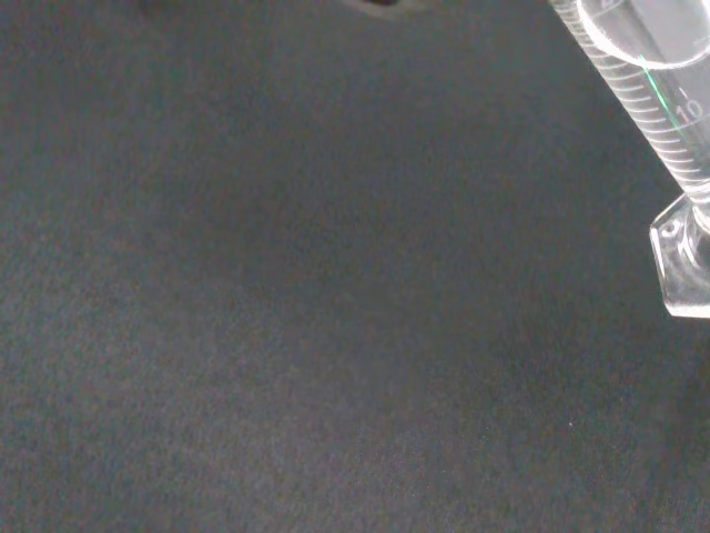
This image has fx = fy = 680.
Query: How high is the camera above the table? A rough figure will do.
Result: 0.24 meters
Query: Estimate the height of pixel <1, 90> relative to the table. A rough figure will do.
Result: 0.00 meters
